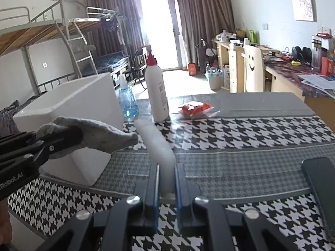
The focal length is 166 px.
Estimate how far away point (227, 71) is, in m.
2.341
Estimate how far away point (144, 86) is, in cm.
315.4
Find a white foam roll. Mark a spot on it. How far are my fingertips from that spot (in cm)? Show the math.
Where the fingertips would meet: pixel (168, 171), depth ≈ 12.9 cm
White foam roll: pixel (157, 142), depth ≈ 14.5 cm
Ahead = object depth − fingertip depth = 14.5 − 12.9 = 1.6 cm
Right of the fingertips ≈ -0.9 cm
Down from the fingertips ≈ -2.2 cm
Total distance = √(ahead² + right² + down²) = √(1.6² + (-0.9)² + (-2.2)²) = 2.9 cm
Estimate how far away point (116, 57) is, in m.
3.307
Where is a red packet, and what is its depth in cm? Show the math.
Location: (195, 108)
Edge pixels: (181, 110), (210, 107)
Span in the image = √((210 − 181)² + (110 − 107)²) = 29 px
True span ≈ 7.9 cm
Depth = focal length × true span / span in the image = 166 × 7.9 / 29 = 45.2 cm
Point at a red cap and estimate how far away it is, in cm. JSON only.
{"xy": [151, 60], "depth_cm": 37.0}
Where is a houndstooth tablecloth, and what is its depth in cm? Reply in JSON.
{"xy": [234, 131], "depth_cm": 35.0}
